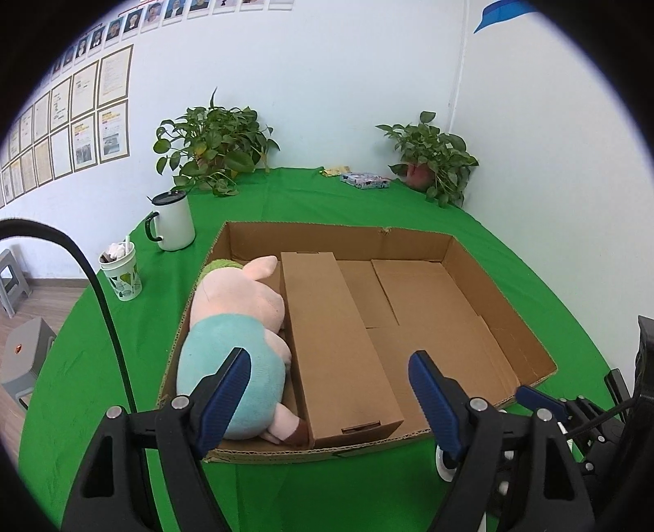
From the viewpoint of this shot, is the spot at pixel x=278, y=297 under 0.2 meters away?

no

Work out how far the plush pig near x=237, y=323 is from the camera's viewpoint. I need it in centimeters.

Maybe 20.2 centimeters.

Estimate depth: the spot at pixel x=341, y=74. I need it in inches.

Somewhere near 34.7 inches.

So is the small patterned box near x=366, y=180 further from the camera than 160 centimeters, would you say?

no

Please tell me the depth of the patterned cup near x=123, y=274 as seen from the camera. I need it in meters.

0.302 meters or so.

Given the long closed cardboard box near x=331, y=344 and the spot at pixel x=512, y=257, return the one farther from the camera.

The spot at pixel x=512, y=257 is further.

